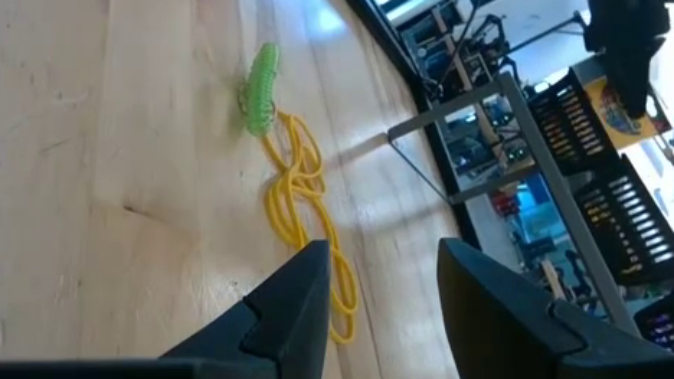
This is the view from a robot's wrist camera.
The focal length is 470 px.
Looking at this photo, what's the depth of the spot at 108,39? Report lengths in inches.

7 inches.

Please compute the straight-line distance between the spot at 297,7 and the spot at 146,353. Report lengths in inches.

13 inches.

What distance separates the spot at 163,49 from the camera? Report lengths in inches.

8 inches.

need distance the spot at 370,15 to the spot at 342,71
Report lengths in inches.

10 inches.

which one closer to camera, the spot at 198,33 or the spot at 146,353?

The spot at 146,353.

